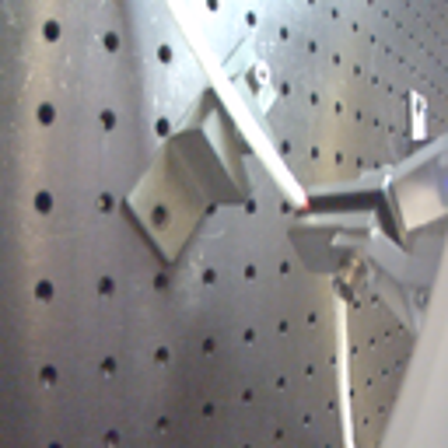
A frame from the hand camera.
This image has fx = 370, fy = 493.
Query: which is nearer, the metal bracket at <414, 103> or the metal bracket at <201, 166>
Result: the metal bracket at <201, 166>
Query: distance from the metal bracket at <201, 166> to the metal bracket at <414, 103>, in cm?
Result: 23.5 centimetres
